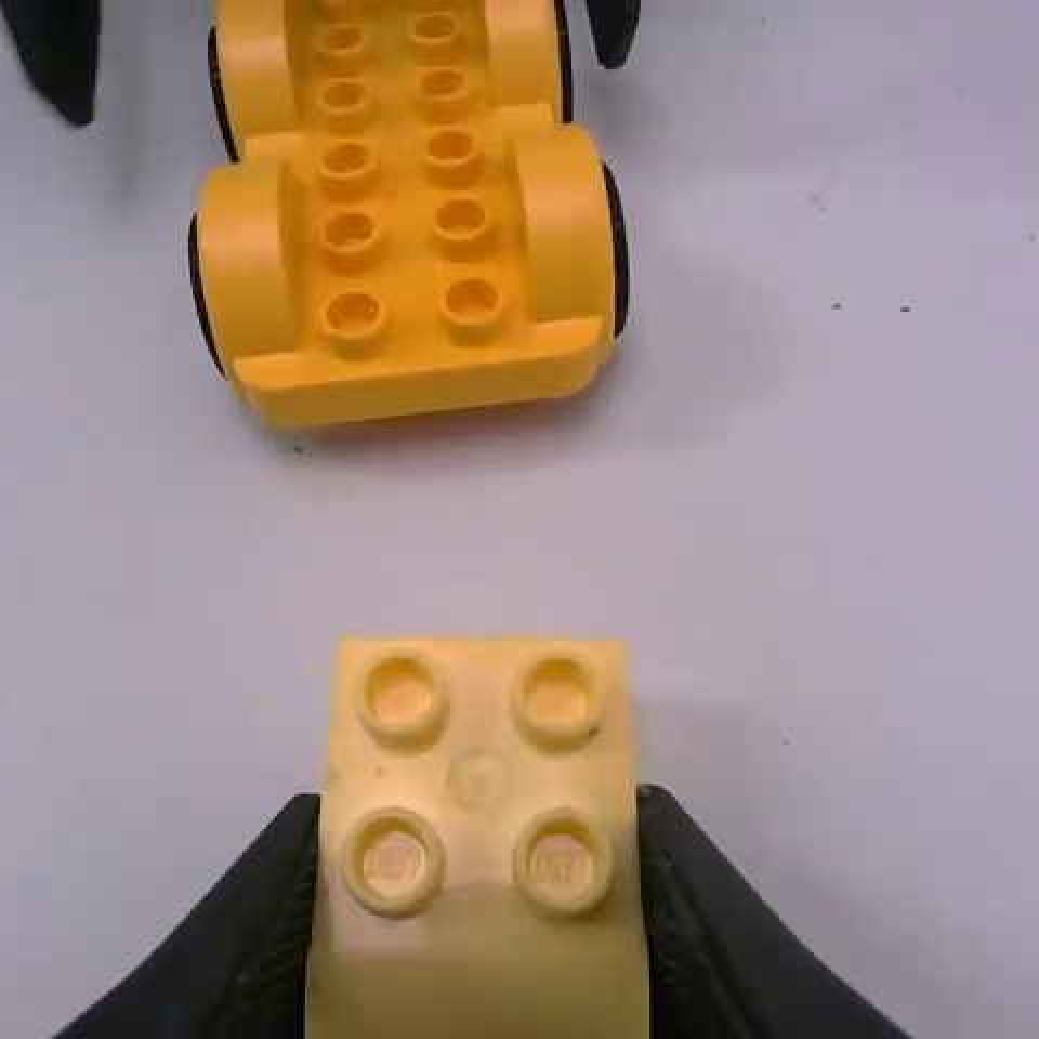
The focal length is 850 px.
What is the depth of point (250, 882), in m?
0.071
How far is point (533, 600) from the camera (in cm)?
11.8
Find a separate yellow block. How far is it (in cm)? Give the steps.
Location: (479, 875)
Endpoints: (321, 838), (635, 838)
Span in pixels = 635 - 321 = 314 px
True span ≈ 3.1 cm
Depth = focal length · true span / span in pixels = 850 · 3.1 / 314 = 8.4 cm
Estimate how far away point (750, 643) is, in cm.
11.3
